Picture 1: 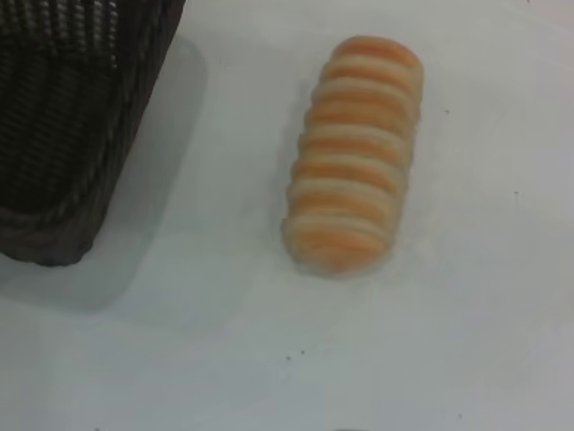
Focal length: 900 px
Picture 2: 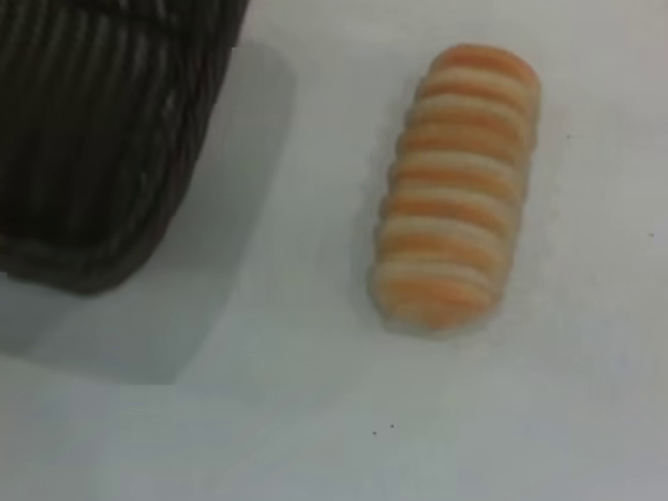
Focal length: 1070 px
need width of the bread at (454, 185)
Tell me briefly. I'd say 0.064 metres.
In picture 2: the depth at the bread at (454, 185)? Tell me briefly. The bread at (454, 185) sits about 0.485 metres away.
